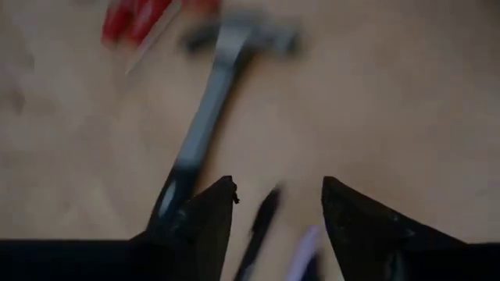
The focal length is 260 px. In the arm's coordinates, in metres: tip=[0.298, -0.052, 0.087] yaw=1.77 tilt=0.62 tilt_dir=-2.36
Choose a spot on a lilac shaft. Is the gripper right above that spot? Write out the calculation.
Lilac shaft: at (306, 254)
Spot straight below the gripper: (309, 182)
Error right in the picture ≈ -0.002 m
Error up in the picture ≈ -0.050 m
Picture right, in the arm's axes = (cos(yaw), sin(yaw)) = (cos(1.77), sin(1.77)) = (-0.198, 0.980)
Picture up, in the arm's axes = (-sin(yaw), cos(yaw)) = (-0.980, -0.198)
Move = error right × picture right + error up × picture up = -0.002 × (-0.198, 0.980) + (-0.050) × (-0.980, -0.198) = (0.049, 0.008) m
Goal = tip + move = (0.298, -0.052) + (0.049, 0.008) = (0.347, -0.044) m
Length of the move = √(0.049² + 0.008²) = 0.050 m
Lined up (within 0.02 m)? 0.050 ≥ 0.02, so no
